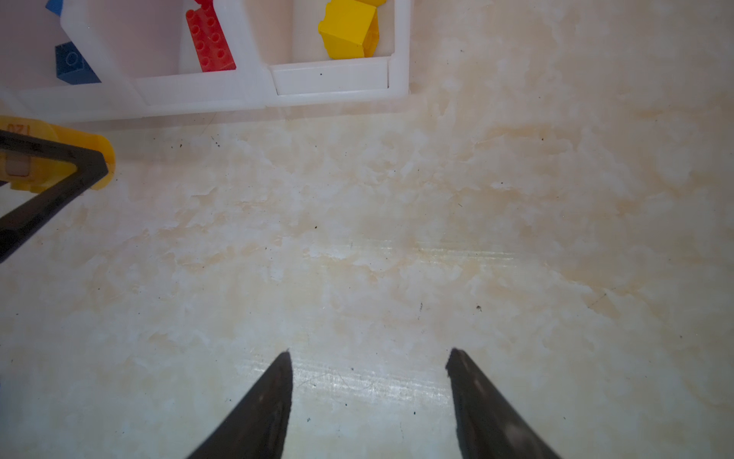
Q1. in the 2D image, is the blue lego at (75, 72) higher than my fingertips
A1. Yes

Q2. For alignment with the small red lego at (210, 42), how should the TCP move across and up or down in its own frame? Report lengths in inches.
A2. Left 5.7in; up 4.6in

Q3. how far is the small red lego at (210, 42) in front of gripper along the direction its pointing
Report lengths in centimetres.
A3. About 22.0cm

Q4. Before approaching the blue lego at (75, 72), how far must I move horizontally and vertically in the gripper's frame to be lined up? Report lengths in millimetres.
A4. Left 281mm; up 94mm

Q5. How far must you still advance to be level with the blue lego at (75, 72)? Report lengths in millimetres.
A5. About 222mm

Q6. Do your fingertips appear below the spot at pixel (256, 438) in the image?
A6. No

